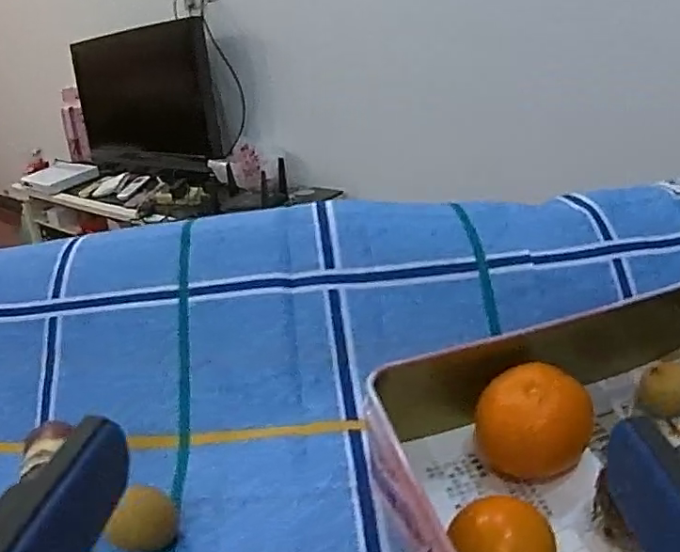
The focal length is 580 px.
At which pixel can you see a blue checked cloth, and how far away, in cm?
(242, 330), 28.6 cm

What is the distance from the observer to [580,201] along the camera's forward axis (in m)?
0.32

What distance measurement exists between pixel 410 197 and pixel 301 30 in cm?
55.4

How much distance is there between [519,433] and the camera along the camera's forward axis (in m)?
0.20

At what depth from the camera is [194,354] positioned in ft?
0.92

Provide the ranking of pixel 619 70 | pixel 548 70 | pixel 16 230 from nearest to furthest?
pixel 619 70, pixel 548 70, pixel 16 230

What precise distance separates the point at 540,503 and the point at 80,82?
7.341ft

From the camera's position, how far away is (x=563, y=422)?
198mm

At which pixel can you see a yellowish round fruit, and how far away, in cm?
[143, 518], 19.1 cm

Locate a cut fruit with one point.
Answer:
(49, 443)

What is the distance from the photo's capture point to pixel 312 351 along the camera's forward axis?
0.923 ft

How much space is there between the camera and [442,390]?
229mm

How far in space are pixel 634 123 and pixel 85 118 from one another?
191.5cm

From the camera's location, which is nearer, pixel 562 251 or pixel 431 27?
pixel 562 251

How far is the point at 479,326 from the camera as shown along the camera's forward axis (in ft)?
0.93

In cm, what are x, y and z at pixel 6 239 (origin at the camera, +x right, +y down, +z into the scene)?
(-200.3, -20.4, 303.6)

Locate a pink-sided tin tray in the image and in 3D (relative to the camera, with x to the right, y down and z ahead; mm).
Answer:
(571, 344), at (101, 31, 237)

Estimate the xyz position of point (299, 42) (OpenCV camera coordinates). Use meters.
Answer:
(-0.117, -0.647, 1.509)

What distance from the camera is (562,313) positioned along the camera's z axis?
0.28 m

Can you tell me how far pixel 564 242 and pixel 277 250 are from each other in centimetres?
15.6

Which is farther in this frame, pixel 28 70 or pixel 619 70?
pixel 28 70
